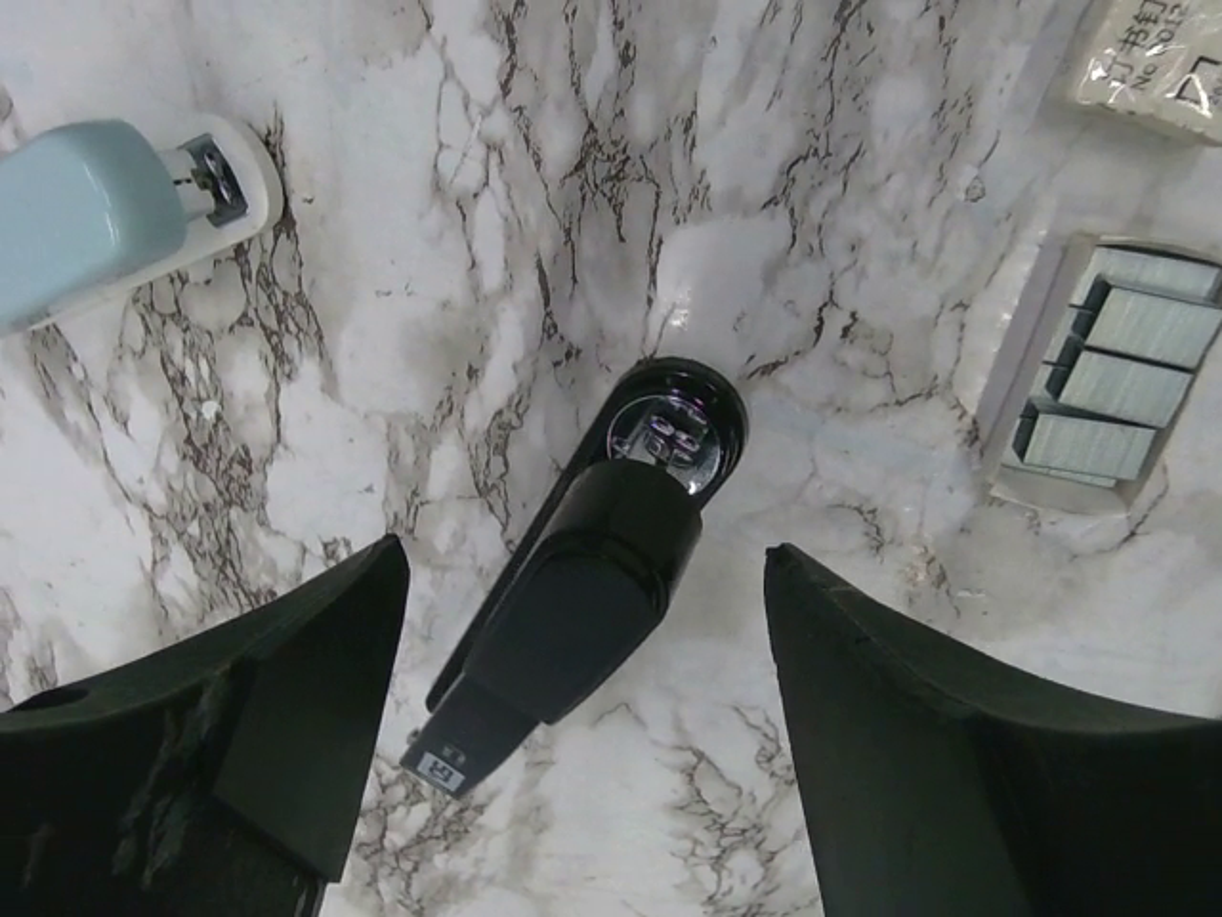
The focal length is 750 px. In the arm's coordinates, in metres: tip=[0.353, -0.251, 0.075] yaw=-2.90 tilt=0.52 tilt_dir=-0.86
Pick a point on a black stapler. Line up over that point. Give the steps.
Black stapler: pixel (583, 583)
Spot straight below the gripper: (584, 561)
Error right in the picture ≈ 0.004 m
Error up in the picture ≈ 0.003 m
Picture right, in the arm's axes = (cos(yaw), sin(yaw)) = (cos(-2.90), sin(-2.90)) = (-0.971, -0.239)
Picture up, in the arm's axes = (-sin(yaw), cos(yaw)) = (0.239, -0.971)
Move = error right · picture right + error up · picture up = 0.004 · (-0.971, -0.239) + 0.003 · (0.239, -0.971) = (-0.003, -0.004) m
New position = tip + move = (0.353, -0.251) + (-0.003, -0.004) = (0.350, -0.255) m
Length of the move = √((-0.003)² + (-0.004)²) = 0.005 m
Lined up already (within 0.02 m)? 0.005 < 0.02, so yes
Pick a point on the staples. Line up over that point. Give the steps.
Staples: pixel (1117, 363)
Spot straight below the gripper: (584, 561)
Error right in the picture ≈ 0.102 m
Error up in the picture ≈ 0.036 m
Picture right, in the arm's axes = (cos(yaw), sin(yaw)) = (cos(-2.90), sin(-2.90)) = (-0.971, -0.239)
Picture up, in the arm's axes = (-sin(yaw), cos(yaw)) = (0.239, -0.971)
Move = error right · picture right + error up · picture up = 0.102 · (-0.971, -0.239) + 0.036 · (0.239, -0.971) = (-0.090, -0.059) m
New position = tip + move = (0.353, -0.251) + (-0.090, -0.059) = (0.263, -0.310) m
Length of the move = √((-0.090)² + (-0.059)²) = 0.108 m
Lined up already (within 0.02 m)? 0.108 ≥ 0.02, so no
